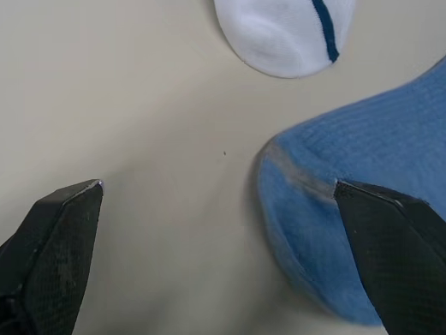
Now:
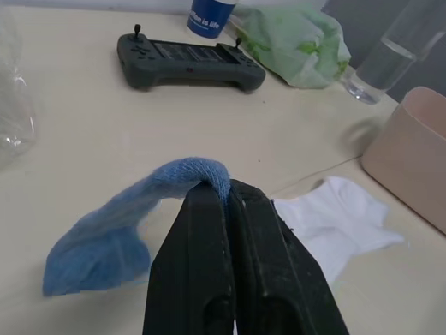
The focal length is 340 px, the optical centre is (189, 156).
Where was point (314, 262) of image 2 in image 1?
on the gripper
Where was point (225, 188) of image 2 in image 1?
on the gripper
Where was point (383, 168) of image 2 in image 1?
out of view
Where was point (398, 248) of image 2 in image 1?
out of view
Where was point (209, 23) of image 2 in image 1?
out of view
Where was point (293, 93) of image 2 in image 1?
out of view
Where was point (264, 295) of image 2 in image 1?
on the gripper
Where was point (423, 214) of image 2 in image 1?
out of view
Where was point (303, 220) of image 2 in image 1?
out of view
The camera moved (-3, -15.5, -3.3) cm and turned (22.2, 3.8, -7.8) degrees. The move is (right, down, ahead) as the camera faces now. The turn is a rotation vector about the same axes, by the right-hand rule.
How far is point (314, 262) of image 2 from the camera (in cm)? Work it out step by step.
In image 1: it moves with the camera, so can't triangulate
Depth ≈ 6.6 cm
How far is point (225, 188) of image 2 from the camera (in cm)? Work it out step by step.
In image 1: it moves with the camera, so can't triangulate
Depth ≈ 8.8 cm
